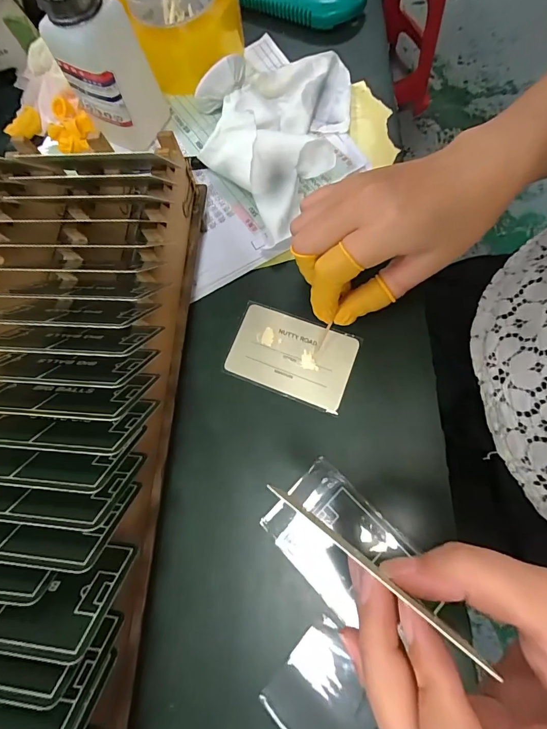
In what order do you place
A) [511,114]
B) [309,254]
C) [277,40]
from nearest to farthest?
[309,254] < [511,114] < [277,40]

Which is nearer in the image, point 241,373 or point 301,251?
point 301,251

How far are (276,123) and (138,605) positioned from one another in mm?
349

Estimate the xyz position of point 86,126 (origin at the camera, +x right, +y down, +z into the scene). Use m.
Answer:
(-0.171, -0.218, 0.318)

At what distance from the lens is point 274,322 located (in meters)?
0.284

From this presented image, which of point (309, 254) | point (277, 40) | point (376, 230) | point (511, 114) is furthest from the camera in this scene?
point (277, 40)

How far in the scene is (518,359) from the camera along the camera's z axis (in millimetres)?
345

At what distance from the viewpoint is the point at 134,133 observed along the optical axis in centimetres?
30.1

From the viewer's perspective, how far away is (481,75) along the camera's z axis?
1.131 m

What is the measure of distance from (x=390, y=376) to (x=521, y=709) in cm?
16.3

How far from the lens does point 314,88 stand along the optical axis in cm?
31.0

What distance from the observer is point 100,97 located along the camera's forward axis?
266 millimetres

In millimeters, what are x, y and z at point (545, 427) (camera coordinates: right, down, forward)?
(215, 47, 327)

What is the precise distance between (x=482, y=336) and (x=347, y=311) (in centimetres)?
20.0

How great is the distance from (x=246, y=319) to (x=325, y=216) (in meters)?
0.098

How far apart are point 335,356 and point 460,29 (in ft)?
5.060

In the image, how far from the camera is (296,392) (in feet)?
0.899

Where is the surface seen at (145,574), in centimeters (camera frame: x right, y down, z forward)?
(-7.5, 12.0, 23.7)

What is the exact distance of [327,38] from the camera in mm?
333

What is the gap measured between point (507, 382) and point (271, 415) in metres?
0.219

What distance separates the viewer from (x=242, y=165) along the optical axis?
284mm

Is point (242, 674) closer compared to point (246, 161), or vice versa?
point (242, 674)
